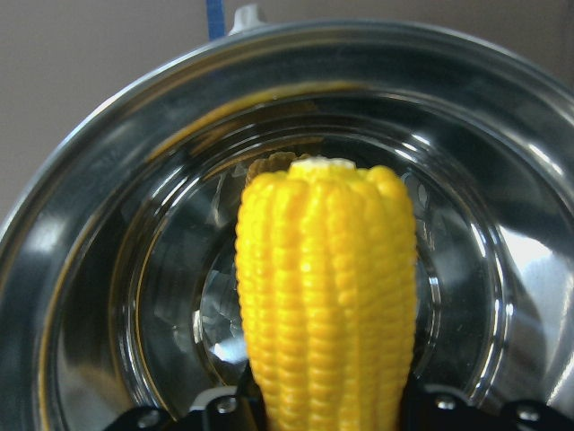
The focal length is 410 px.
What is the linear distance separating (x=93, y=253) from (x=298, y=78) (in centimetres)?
9.5

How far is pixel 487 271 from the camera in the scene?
202mm

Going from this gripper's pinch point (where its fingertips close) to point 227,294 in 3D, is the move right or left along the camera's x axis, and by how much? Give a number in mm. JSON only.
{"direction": "left", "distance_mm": 45}

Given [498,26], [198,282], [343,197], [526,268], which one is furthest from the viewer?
[498,26]

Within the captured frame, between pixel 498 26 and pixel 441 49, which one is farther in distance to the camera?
pixel 498 26

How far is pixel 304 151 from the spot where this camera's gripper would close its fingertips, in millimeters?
91

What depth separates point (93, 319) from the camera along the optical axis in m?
0.164

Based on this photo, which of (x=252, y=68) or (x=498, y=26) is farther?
(x=498, y=26)

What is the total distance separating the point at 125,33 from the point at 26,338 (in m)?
0.181

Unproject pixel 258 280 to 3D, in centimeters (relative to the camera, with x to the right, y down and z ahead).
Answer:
(-0.9, 1.8, 11.6)

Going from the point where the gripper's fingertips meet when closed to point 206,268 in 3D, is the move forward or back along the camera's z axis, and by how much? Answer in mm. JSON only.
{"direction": "forward", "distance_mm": 52}

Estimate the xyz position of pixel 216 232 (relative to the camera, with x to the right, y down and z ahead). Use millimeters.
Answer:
(-37, 9, 207)

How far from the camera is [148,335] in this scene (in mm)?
197

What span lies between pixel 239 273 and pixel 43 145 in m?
0.187

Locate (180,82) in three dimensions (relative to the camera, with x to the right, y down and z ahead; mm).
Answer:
(-32, -38, 120)

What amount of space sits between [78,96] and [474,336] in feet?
0.837

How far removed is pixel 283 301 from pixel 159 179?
74 millimetres

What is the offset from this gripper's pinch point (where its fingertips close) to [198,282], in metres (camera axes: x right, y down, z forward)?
(-0.059, -0.024, 0.051)

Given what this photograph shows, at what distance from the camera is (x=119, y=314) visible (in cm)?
18.0

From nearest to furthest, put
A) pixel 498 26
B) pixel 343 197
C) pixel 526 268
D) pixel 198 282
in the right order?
1. pixel 343 197
2. pixel 526 268
3. pixel 198 282
4. pixel 498 26

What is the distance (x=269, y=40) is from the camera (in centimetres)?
11.8

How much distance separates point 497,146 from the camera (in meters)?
0.151

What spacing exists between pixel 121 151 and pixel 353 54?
0.252 ft

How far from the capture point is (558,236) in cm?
16.6

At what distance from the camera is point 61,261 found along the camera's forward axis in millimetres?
135

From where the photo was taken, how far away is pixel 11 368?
0.425 ft

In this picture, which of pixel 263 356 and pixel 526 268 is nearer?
pixel 263 356
